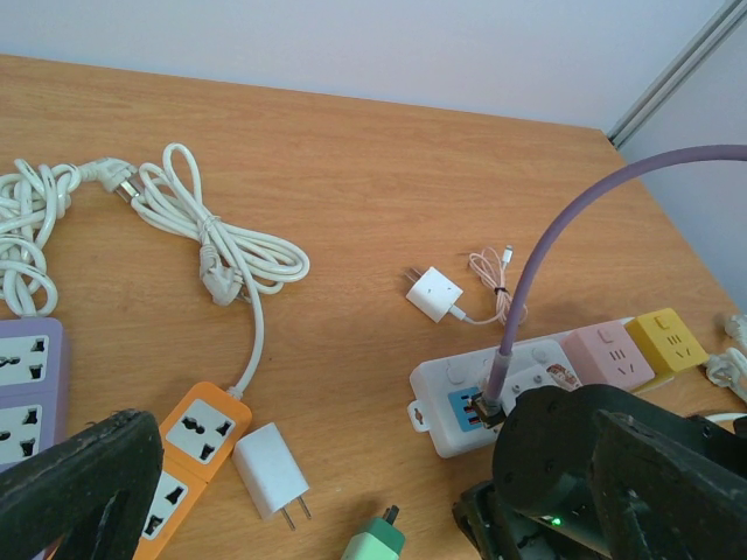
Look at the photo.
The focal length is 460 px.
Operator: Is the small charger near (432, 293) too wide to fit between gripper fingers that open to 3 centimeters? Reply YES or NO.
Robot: YES.
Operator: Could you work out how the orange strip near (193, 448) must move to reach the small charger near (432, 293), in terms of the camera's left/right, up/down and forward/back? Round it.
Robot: Right 18 centimeters, up 10 centimeters, forward 15 centimeters.
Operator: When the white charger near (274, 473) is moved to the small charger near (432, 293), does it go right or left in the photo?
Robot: Right.
